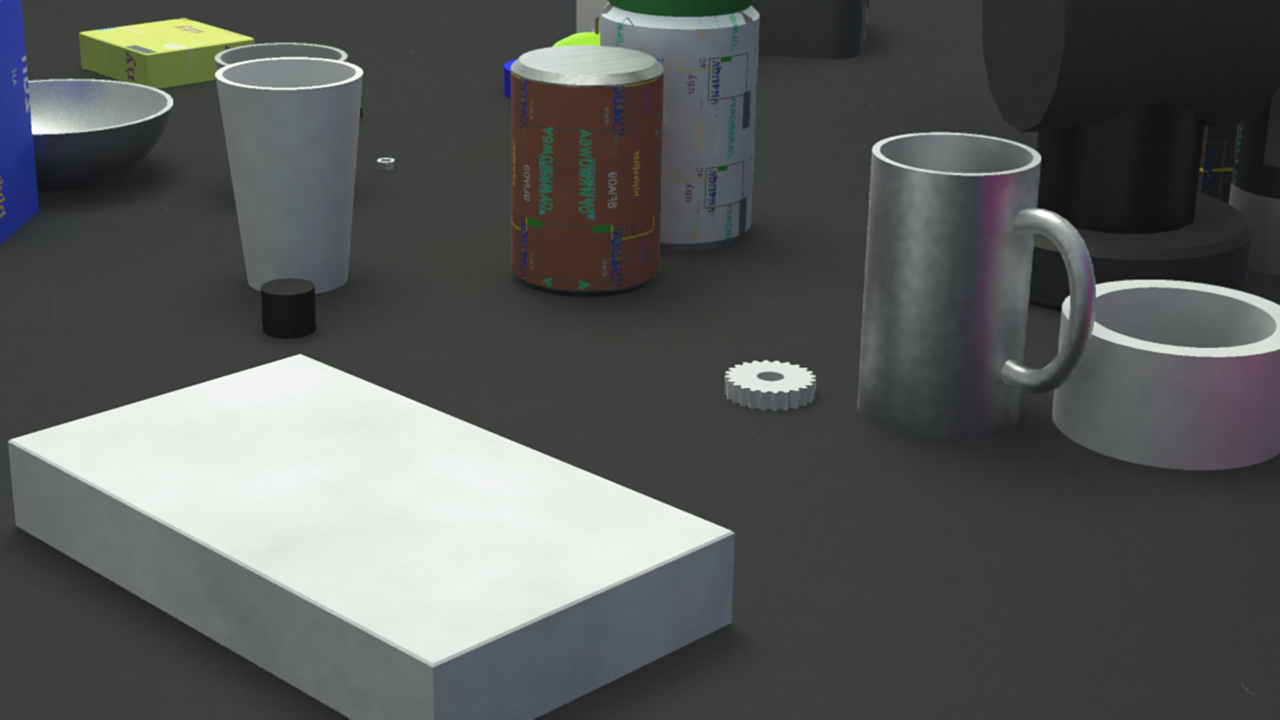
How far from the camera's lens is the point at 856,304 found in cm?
101.7

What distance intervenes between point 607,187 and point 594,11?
0.511 meters

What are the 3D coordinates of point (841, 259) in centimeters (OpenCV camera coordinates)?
(10.4, -5.2, 108.4)

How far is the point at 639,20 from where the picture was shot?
105.3 centimetres

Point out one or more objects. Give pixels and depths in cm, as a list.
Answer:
- box (158, 52): 140.5 cm
- mug (959, 287): 83.2 cm

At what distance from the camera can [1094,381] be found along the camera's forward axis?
841 mm

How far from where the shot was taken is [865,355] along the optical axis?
0.870 metres

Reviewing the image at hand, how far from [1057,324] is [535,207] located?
0.255 m

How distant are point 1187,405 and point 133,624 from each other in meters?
0.410

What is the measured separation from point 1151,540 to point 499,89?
763 mm

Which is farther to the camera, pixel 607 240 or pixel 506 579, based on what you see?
pixel 607 240

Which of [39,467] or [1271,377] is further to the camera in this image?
[1271,377]

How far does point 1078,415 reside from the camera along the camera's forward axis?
33.58 inches

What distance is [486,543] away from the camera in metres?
0.677

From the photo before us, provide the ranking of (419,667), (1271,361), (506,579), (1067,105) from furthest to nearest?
(1067,105) → (1271,361) → (506,579) → (419,667)

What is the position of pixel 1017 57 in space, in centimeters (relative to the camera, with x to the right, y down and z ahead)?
(18.3, -14.7, 101.4)

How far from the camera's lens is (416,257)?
1.074 metres

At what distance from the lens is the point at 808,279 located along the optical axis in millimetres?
1052
